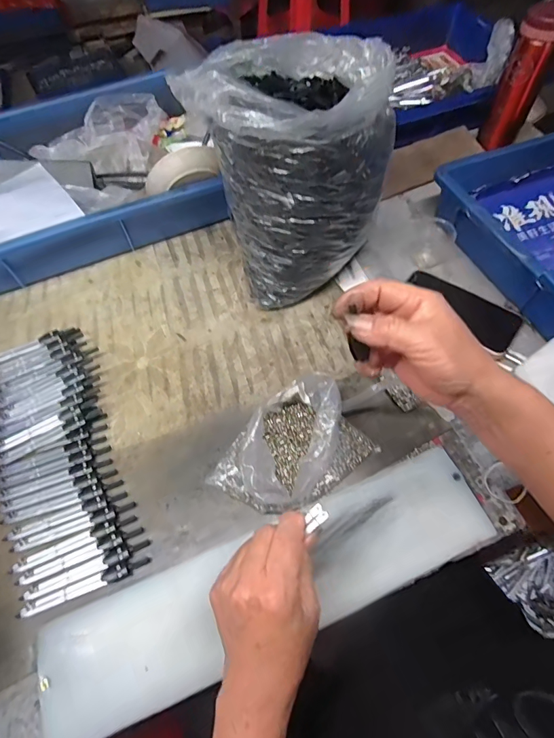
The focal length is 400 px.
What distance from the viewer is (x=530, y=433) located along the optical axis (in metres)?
0.273

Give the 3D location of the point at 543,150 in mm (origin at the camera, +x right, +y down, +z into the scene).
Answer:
(389, -318, 579)

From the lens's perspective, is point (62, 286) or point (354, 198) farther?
point (62, 286)

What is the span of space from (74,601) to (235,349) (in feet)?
0.963

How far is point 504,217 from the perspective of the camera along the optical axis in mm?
575

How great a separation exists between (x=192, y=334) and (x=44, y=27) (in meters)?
2.063

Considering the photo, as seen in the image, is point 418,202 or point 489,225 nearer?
point 489,225

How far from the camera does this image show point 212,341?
48.9 centimetres

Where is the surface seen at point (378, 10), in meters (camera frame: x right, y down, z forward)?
(0.481, -1.701, 1.883)

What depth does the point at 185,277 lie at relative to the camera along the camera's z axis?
541 millimetres

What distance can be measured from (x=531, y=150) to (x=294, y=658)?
0.688 m

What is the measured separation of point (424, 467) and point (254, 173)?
335 millimetres

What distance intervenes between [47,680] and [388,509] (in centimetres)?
31.6

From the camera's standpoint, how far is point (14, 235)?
478 mm

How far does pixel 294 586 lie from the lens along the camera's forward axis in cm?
25.2

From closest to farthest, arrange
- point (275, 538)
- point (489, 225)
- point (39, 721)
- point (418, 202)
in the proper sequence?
1. point (275, 538)
2. point (39, 721)
3. point (489, 225)
4. point (418, 202)

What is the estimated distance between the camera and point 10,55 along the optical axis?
171.3cm

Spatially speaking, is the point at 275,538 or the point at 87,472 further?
the point at 87,472

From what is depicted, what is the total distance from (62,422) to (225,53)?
403 mm

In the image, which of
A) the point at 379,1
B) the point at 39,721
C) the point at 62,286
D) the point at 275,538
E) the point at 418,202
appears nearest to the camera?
the point at 275,538

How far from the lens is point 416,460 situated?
403 millimetres

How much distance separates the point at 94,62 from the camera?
175.9 centimetres

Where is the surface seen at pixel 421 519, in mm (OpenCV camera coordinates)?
(137, 142, 374)
